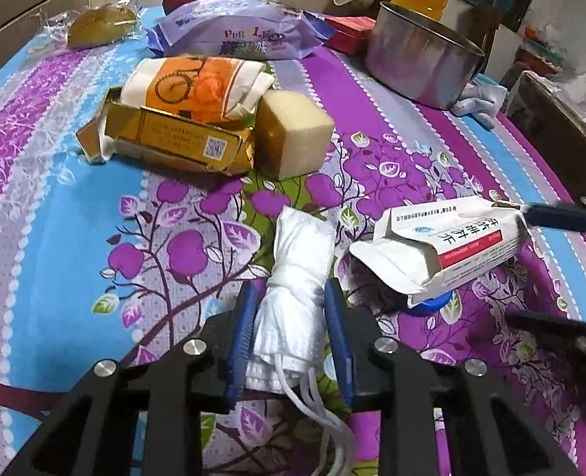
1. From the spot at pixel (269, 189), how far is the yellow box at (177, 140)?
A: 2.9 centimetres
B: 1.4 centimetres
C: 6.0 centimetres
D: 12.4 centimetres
C: 6.0 centimetres
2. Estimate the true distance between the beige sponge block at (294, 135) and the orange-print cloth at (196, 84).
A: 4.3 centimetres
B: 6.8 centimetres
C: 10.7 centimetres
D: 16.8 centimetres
B: 6.8 centimetres
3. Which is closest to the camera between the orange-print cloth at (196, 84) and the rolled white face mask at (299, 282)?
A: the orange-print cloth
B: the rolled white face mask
B: the rolled white face mask
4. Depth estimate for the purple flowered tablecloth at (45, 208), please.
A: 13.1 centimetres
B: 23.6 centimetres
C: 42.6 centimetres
A: 13.1 centimetres
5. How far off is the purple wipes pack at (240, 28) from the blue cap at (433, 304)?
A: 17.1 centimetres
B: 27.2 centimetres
B: 27.2 centimetres
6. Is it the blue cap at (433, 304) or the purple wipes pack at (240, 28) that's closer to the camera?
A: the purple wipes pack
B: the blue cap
B: the blue cap
